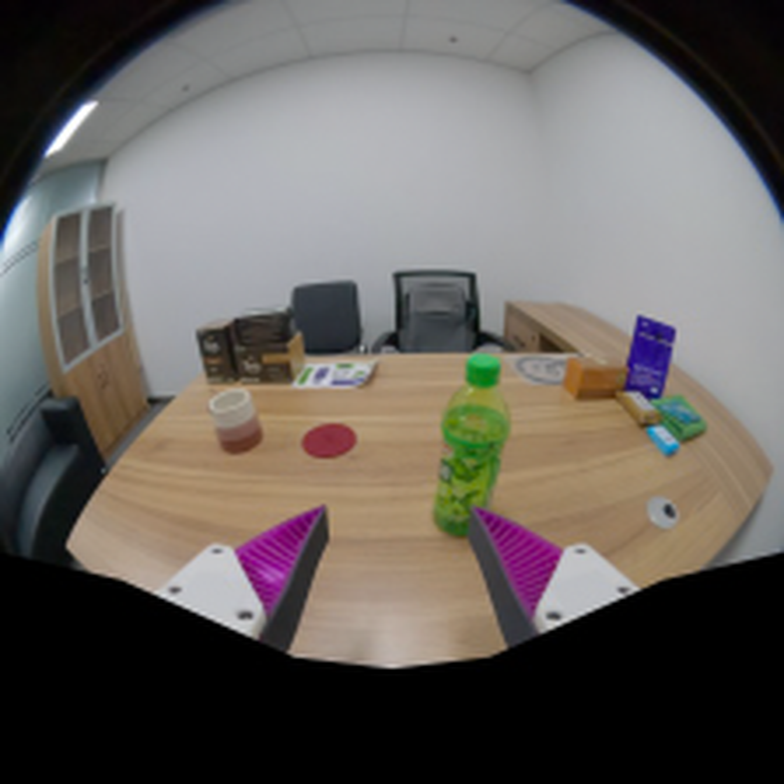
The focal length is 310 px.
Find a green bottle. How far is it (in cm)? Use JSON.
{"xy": [474, 425], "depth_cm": 24.8}
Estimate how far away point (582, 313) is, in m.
1.316
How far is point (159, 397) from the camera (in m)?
2.114
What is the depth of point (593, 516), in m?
0.309
